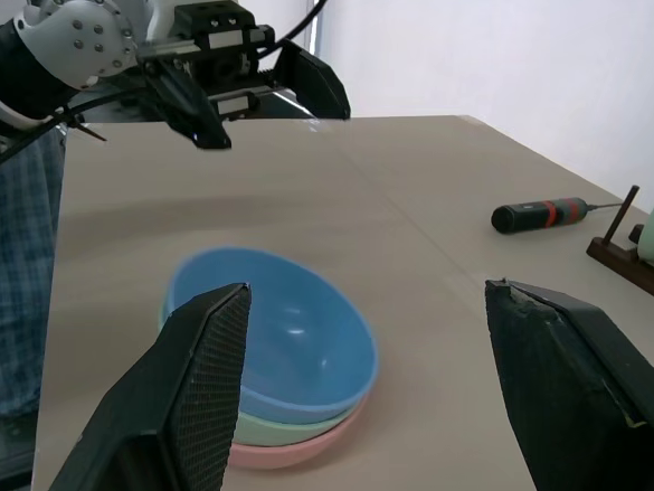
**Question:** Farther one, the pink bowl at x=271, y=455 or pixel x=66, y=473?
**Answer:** the pink bowl at x=271, y=455

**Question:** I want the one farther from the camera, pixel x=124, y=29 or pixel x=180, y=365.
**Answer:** pixel x=124, y=29

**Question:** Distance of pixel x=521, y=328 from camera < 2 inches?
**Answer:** nope

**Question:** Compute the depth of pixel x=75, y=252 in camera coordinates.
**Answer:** 16.3 inches

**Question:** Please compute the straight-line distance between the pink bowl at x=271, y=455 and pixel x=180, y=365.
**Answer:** 8.2 inches

